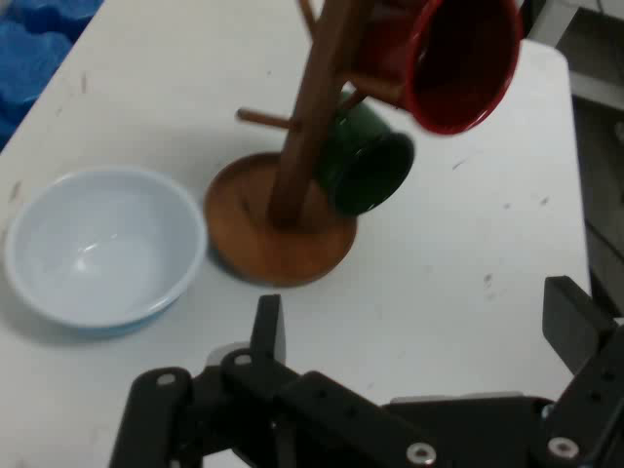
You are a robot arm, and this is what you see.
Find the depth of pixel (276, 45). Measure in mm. 712 millimetres
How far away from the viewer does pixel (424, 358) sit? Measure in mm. 522 millimetres
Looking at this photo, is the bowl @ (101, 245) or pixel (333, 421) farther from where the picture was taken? The bowl @ (101, 245)
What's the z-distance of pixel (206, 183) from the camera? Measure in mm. 580 millimetres
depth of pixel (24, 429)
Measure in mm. 429 millimetres
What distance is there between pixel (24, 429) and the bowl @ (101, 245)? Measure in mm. 153 millimetres
